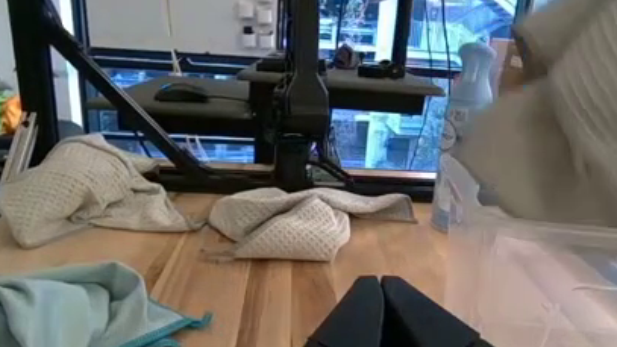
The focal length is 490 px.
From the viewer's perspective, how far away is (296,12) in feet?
2.22

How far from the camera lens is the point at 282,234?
1.755ft

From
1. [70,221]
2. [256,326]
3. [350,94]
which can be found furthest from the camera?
[350,94]

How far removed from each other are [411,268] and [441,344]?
1.602 feet

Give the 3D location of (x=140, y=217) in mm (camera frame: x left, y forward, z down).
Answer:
(206, 617, 55)

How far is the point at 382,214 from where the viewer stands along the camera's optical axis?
2.349 feet

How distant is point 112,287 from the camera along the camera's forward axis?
41.8cm

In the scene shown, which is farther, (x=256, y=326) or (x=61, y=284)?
(x=256, y=326)

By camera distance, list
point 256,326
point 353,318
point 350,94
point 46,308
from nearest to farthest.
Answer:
point 353,318
point 46,308
point 256,326
point 350,94

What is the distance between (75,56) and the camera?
71.0 cm

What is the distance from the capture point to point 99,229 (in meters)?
0.60

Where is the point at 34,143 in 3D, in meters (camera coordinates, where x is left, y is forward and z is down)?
(0.384, 0.718, -0.041)

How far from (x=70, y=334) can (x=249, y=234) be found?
0.851 ft

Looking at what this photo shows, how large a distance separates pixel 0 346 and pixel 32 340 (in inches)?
0.93

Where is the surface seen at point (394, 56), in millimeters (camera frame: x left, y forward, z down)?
(-267, 1527, -354)

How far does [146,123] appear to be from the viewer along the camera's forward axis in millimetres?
745

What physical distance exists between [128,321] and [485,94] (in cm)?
48.0

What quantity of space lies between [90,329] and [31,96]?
47.4cm

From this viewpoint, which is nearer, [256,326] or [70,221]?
[256,326]

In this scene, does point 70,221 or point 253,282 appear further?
point 70,221

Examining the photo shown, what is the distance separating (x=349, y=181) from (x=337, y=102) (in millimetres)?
400

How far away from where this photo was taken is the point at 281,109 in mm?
705

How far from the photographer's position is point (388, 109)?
3.790ft
